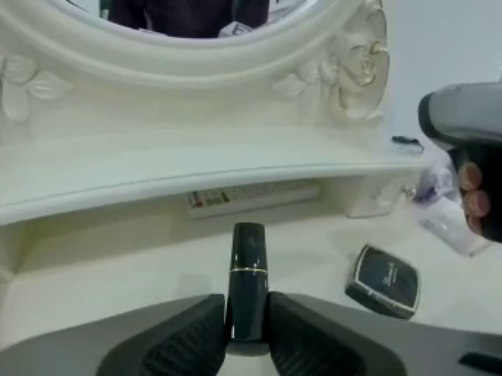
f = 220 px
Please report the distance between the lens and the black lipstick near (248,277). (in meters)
Looks like 0.108 meters.
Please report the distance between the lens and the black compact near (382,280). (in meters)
Looks like 0.173 meters.
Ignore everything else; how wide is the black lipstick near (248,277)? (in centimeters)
Approximately 1.9 centimeters.
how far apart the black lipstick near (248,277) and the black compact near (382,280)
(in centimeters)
Straight line: 14.4 centimeters.
